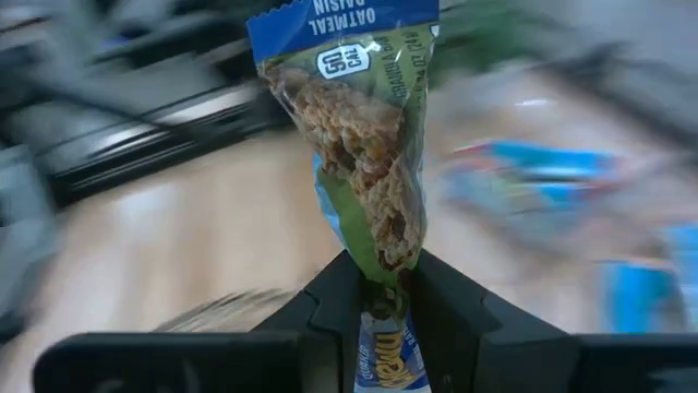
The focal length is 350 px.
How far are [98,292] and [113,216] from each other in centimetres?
13.7

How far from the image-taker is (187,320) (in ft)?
1.15

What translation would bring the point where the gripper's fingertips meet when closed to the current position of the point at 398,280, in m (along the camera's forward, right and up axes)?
(-0.022, 0.001, -0.002)

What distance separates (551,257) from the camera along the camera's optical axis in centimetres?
31.5

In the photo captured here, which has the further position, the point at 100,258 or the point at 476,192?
the point at 100,258

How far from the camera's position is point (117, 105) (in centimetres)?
48.6

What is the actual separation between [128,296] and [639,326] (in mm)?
480

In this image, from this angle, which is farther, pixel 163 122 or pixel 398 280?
pixel 163 122

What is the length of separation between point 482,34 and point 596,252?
0.24 meters

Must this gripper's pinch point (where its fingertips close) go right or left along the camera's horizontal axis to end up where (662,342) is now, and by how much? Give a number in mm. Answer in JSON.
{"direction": "right", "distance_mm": 20}

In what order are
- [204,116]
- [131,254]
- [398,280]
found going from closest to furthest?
1. [398,280]
2. [131,254]
3. [204,116]

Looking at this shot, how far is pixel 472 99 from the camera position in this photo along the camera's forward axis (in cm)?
45.1

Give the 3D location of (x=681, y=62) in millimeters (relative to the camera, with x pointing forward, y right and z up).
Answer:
(442, 416, 171)

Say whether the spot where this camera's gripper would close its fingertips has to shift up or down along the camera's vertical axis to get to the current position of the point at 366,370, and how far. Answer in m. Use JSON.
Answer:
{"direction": "down", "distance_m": 0.031}

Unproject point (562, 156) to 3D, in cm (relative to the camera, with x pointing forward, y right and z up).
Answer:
(36.0, 21.7, 4.3)

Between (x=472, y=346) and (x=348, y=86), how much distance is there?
0.06m

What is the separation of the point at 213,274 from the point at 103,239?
8.12 inches

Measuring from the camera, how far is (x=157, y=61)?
90.2 centimetres

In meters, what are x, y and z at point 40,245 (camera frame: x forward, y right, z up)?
(0.483, -0.429, -0.064)

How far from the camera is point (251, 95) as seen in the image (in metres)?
0.60

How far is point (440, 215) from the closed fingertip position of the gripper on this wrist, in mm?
278

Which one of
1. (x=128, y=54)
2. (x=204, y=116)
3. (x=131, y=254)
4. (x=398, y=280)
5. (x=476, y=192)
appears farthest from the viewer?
(x=128, y=54)

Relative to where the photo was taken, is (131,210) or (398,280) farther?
(131,210)

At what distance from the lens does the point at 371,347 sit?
9.6cm

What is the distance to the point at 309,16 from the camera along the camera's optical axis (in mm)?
76

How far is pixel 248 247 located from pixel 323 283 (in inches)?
13.61

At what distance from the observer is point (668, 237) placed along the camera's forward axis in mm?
302
